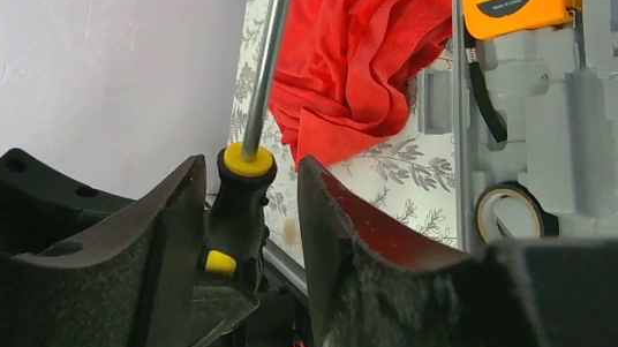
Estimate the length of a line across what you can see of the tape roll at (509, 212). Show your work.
Physical size ≈ 3.7 cm
Edges: (477, 215), (541, 208)
Size in the image = √((541 - 477)² + (215 - 208)²) = 64 px
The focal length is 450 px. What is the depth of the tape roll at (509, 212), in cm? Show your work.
Depth = focal length · physical size / size in the image = 450 · 3.7 / 64 = 26.0 cm
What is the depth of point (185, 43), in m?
0.686
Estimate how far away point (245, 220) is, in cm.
13.8
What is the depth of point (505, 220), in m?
0.254
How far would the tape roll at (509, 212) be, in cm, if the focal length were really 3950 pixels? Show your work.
Depth = focal length · physical size / size in the image = 3950 · 3.7 / 64 = 228.4 cm
